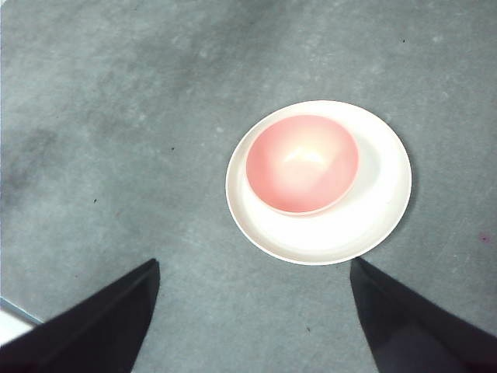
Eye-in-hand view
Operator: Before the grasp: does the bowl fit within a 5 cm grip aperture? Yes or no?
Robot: No.
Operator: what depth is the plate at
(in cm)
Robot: Around 37.3 cm.
